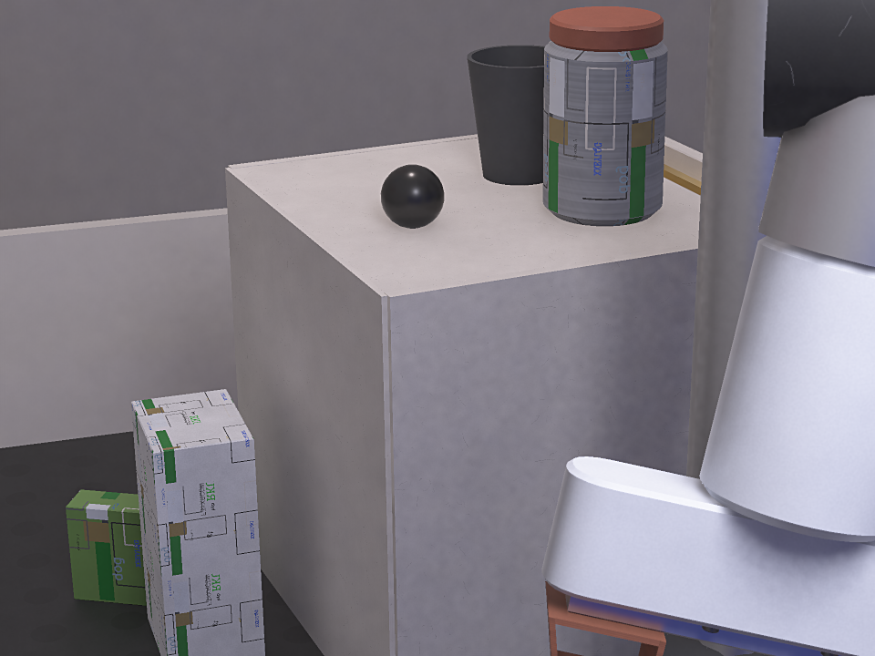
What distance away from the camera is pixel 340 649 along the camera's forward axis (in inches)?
47.37

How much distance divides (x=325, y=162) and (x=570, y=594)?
0.813 metres

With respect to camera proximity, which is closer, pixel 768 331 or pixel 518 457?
pixel 768 331

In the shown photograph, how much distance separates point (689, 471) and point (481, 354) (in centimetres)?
16.6

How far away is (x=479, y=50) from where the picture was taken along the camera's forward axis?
4.077 ft

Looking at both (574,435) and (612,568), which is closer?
(612,568)

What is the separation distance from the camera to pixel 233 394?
72.19 inches

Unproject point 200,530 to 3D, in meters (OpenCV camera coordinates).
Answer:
(-0.153, 0.131, 1.181)

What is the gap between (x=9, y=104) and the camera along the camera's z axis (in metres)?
3.505

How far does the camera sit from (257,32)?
3.750 metres

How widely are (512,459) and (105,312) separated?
768mm

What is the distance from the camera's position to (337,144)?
3.936 metres

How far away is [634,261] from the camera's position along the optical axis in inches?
42.73

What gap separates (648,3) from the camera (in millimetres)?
4289

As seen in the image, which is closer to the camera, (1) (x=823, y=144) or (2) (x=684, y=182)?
(1) (x=823, y=144)

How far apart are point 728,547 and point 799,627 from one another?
0.100 feet

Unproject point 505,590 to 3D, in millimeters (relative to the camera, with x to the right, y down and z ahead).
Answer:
(42, 162, 1126)
